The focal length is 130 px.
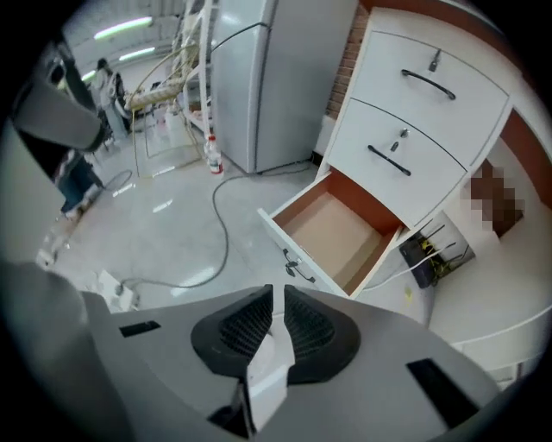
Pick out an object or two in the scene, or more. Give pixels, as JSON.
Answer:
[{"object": "trailing cable", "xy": [227, 235]}, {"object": "white power strip", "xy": [116, 292]}]

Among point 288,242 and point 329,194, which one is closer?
point 288,242

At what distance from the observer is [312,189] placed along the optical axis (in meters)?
0.405

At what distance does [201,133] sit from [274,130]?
1129 millimetres

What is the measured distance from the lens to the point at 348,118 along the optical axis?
24.8 cm

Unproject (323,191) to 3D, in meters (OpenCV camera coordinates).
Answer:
(0.180, -0.116, 0.471)

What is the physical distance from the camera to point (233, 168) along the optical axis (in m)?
0.759

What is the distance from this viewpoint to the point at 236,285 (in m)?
0.381

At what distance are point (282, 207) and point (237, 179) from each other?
1.462ft

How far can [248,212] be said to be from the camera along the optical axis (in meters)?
0.565

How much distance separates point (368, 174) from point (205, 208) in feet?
2.024

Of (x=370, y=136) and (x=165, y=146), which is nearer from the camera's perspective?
(x=370, y=136)

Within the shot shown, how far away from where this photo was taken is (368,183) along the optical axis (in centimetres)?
28.9

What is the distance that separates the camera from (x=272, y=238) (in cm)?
49.9

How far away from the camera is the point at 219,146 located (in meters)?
0.814

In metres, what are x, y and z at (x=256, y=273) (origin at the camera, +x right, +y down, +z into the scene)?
(-0.065, 0.171, 0.414)

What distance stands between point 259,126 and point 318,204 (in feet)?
1.421

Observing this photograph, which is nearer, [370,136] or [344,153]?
[370,136]
